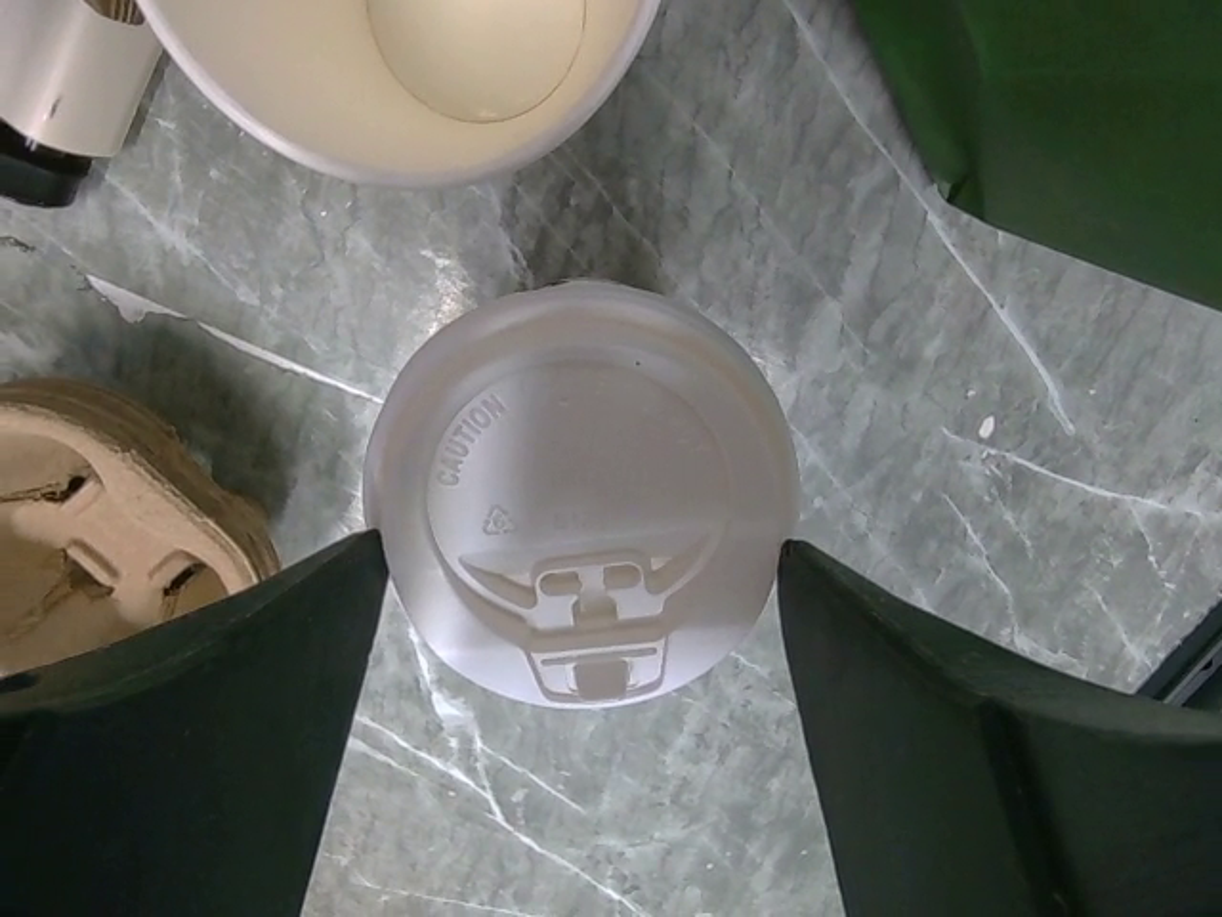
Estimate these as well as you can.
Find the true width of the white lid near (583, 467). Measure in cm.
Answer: 8.2
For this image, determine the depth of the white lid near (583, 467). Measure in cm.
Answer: 14.0
